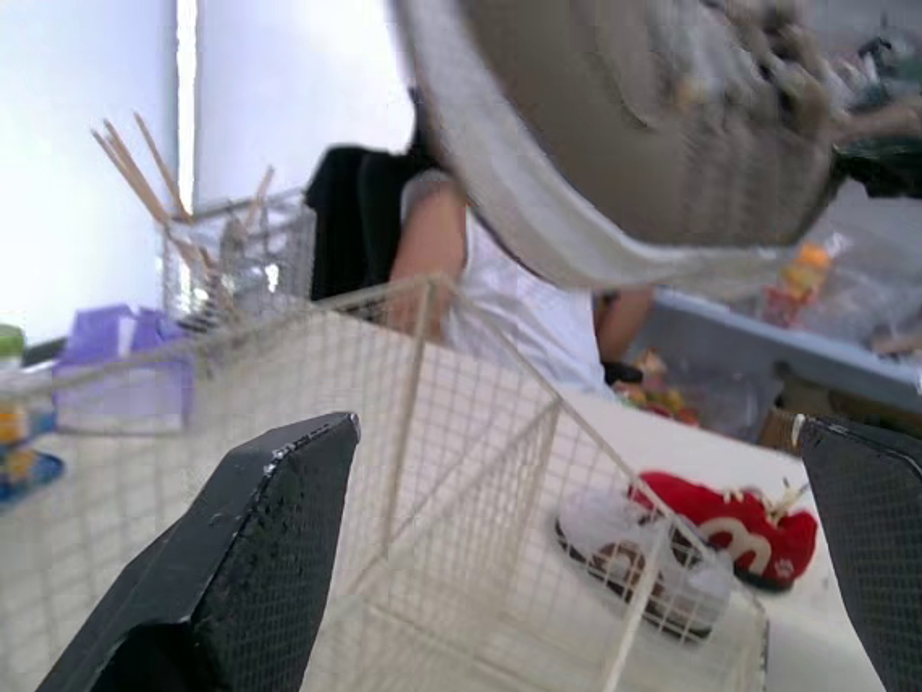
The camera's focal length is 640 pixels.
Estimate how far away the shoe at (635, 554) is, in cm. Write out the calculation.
Physical size: about 15.0 cm
Edge pixels: (561, 507), (722, 610)
Size in the image = sqrt((722 - 561)^2 + (610 - 507)^2) = 191 px
Depth = focal length * physical size / size in the image = 640 * 15.0 / 191 = 50.3 cm
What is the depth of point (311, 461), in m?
0.082
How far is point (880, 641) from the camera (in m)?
0.079
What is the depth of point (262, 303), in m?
0.696
